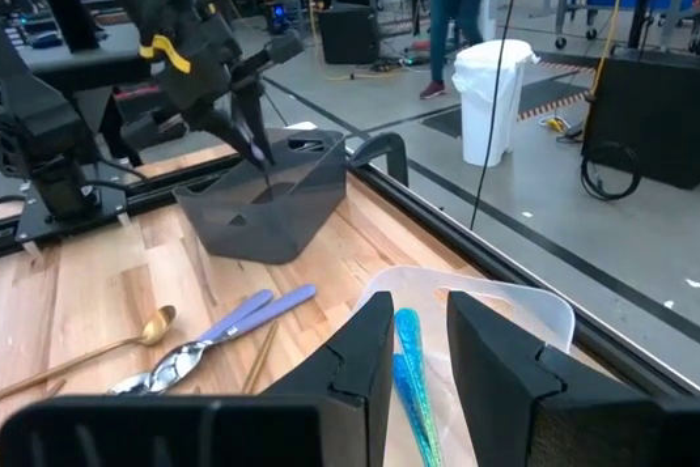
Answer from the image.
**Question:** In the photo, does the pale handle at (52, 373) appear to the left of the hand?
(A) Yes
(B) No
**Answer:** (A)

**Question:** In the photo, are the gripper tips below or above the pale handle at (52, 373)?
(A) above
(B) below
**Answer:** (A)

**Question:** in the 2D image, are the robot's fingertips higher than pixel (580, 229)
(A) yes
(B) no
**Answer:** (B)

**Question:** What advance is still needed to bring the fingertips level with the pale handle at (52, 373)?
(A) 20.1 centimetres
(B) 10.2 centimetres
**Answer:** (A)

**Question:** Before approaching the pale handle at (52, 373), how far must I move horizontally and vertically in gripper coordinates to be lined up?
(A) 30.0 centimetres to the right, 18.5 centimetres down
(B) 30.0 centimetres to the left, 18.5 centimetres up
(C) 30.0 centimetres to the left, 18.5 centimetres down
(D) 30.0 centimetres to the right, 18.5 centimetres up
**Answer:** (C)

